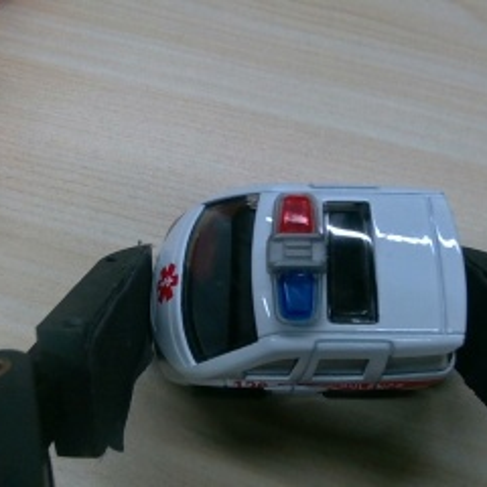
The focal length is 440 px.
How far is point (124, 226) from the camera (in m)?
0.120
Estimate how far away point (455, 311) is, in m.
0.067
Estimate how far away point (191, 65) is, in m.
0.142
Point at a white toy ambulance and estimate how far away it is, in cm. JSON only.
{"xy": [313, 291], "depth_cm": 6.4}
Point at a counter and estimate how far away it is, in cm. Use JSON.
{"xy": [485, 112], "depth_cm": 13.4}
